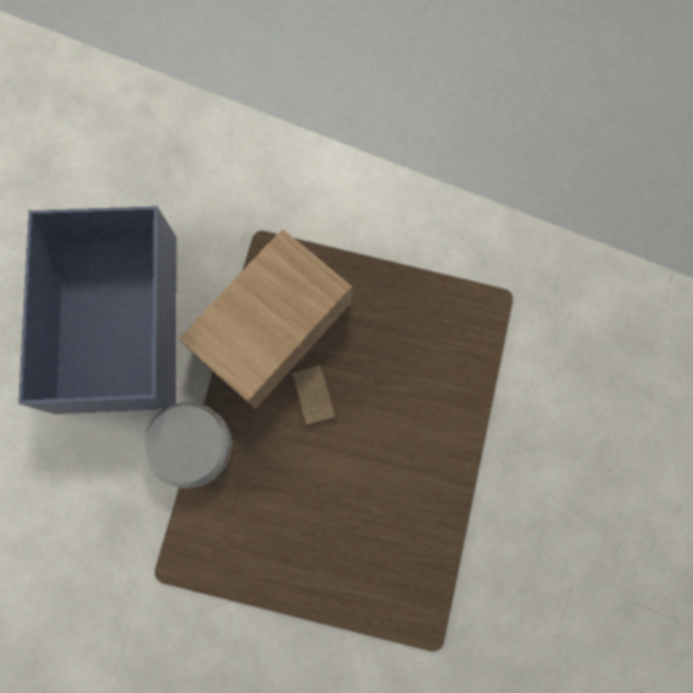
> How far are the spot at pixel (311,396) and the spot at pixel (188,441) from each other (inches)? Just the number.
5.2
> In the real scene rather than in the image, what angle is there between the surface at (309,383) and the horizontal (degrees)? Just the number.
0
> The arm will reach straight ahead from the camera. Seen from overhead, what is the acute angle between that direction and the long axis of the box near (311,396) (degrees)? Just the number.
20
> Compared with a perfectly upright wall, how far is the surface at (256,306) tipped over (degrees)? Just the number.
90
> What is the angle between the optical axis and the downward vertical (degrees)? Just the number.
12
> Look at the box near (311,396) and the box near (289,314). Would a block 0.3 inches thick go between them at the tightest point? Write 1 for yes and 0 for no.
0
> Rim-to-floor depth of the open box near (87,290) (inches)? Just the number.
3.2
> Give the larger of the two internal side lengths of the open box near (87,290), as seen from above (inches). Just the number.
7.4
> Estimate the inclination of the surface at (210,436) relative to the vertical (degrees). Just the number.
90
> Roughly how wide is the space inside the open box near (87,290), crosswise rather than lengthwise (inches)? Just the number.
4.8
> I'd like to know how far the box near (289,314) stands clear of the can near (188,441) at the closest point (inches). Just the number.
1.2
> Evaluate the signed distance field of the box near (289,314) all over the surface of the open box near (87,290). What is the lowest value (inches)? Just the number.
0.6
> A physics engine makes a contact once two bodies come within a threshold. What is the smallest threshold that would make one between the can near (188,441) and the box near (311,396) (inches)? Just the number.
3.1
